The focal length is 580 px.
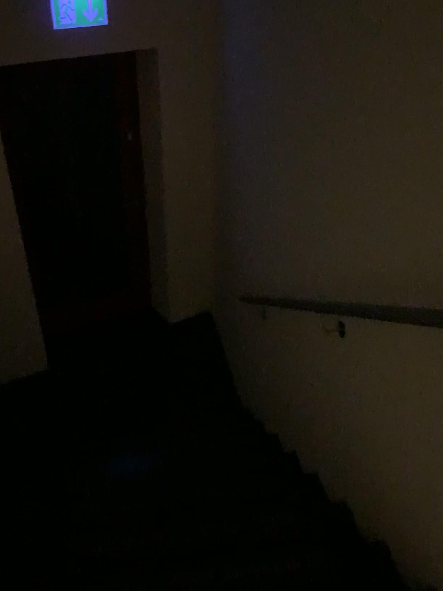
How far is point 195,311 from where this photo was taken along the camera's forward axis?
4828 mm

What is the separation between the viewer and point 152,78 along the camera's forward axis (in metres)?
3.74

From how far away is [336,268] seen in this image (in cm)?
202

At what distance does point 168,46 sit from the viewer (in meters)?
3.60

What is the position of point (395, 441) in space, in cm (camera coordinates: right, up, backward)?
(51, -42, -168)

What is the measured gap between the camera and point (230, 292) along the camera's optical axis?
3.94 meters

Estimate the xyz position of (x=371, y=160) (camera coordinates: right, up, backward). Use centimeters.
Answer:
(43, 39, -166)

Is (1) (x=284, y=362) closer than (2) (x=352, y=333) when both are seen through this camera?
No

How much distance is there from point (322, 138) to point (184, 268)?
265 cm

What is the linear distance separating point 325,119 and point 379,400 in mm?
949

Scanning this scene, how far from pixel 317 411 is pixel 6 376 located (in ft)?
7.73

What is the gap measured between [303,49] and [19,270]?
94.8 inches

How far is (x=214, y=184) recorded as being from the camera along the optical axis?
13.0 ft

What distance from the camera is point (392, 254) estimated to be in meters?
1.59

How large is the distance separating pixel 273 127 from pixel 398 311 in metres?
1.26

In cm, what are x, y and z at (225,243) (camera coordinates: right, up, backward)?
(3, 35, -395)

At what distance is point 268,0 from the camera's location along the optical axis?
242 centimetres

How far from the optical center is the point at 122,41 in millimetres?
3388

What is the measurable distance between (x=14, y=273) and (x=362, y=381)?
2599mm
